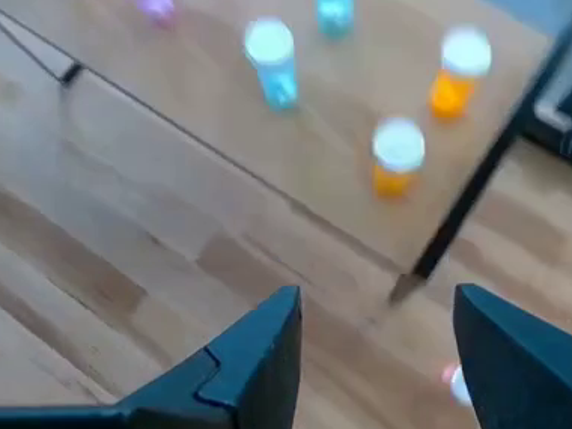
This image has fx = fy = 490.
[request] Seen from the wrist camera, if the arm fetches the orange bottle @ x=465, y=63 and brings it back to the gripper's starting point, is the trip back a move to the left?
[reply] yes
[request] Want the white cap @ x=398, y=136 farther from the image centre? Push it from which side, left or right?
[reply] left
